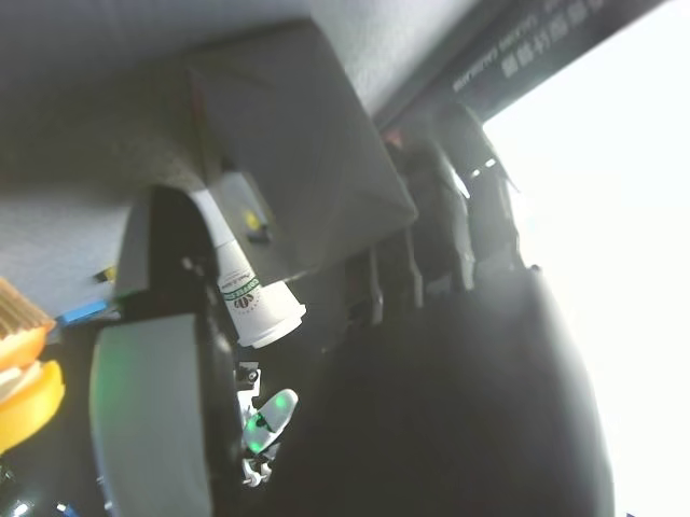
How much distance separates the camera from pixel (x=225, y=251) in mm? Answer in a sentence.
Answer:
It's 428 mm away.
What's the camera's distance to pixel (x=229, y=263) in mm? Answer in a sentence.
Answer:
It's roughly 426 mm from the lens.
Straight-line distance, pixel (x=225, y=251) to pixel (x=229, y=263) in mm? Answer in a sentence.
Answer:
The distance is about 15 mm.
